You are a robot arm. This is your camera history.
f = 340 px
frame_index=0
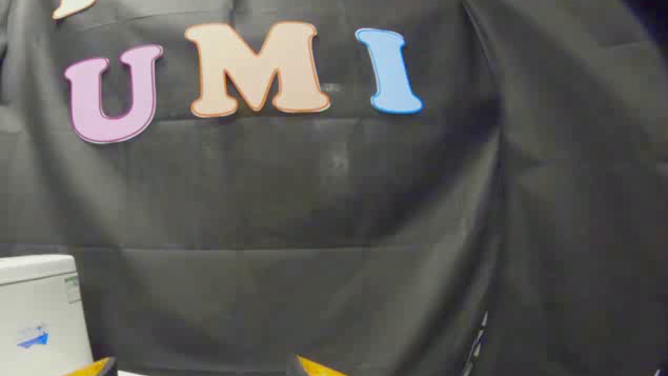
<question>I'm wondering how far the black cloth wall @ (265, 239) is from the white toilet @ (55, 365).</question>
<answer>24.0 in</answer>
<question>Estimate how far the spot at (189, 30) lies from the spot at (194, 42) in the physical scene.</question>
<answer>2.1 in</answer>
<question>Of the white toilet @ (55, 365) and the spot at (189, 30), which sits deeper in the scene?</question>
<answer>the spot at (189, 30)</answer>
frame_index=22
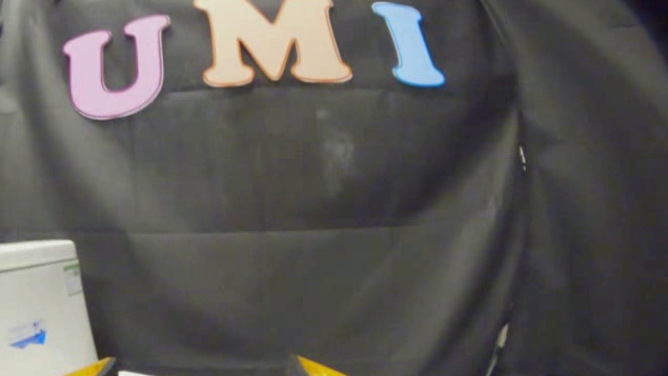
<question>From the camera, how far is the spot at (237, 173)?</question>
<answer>30.1 in</answer>
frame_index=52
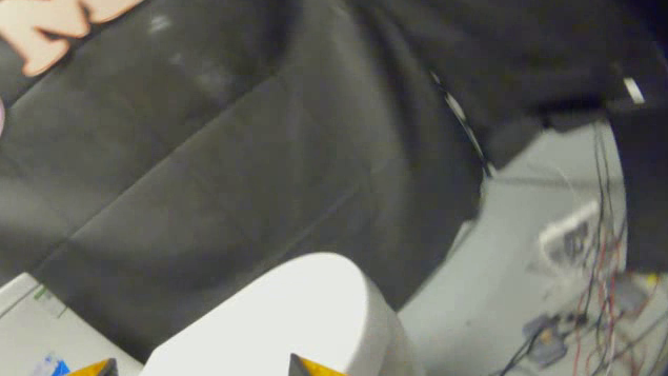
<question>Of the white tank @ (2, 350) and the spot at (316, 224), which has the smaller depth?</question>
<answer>the white tank @ (2, 350)</answer>
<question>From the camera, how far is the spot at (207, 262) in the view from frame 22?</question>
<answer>28.4 in</answer>
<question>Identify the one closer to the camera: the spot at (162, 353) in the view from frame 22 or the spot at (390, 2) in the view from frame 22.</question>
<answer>the spot at (162, 353) in the view from frame 22</answer>
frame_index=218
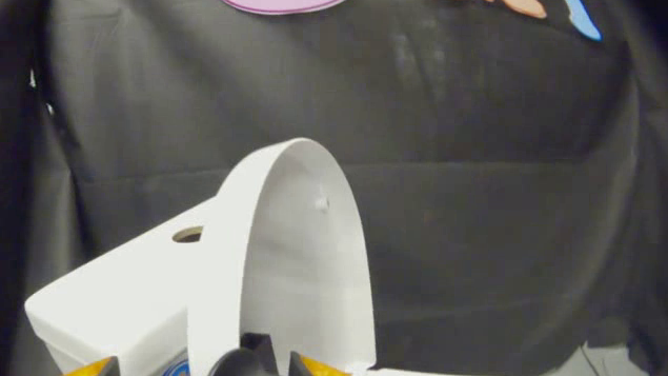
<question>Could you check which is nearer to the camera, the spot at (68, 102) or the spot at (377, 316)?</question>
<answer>the spot at (68, 102)</answer>
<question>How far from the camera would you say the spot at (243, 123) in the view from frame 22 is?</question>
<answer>30.5 in</answer>
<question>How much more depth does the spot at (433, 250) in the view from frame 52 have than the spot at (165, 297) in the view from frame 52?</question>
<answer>8.0 in</answer>
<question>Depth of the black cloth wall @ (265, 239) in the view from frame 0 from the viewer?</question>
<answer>33.4 in</answer>
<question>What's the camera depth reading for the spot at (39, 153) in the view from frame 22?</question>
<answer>25.2 in</answer>
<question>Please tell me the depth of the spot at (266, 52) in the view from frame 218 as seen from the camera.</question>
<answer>22.4 in</answer>
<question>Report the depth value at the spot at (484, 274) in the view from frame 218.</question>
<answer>28.9 in</answer>
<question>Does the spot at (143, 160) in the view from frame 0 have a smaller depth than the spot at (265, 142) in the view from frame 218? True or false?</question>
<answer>false</answer>
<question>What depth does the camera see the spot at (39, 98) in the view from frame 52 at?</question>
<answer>21.7 in</answer>
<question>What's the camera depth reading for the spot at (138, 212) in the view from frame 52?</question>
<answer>25.9 in</answer>
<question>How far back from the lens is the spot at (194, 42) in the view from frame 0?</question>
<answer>32.7 in</answer>
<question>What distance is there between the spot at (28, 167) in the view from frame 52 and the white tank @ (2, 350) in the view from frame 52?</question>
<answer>19.7 in</answer>
